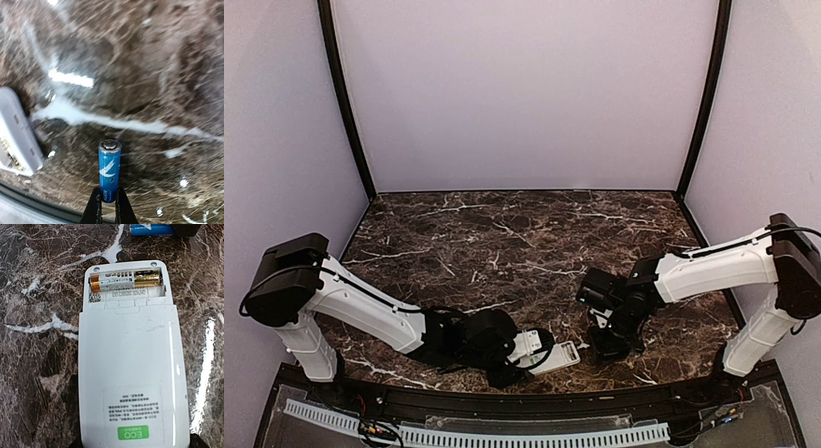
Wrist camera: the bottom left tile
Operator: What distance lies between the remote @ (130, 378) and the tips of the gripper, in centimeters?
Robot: 3.8 centimeters
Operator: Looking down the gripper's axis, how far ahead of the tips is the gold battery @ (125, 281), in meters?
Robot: 0.052 meters
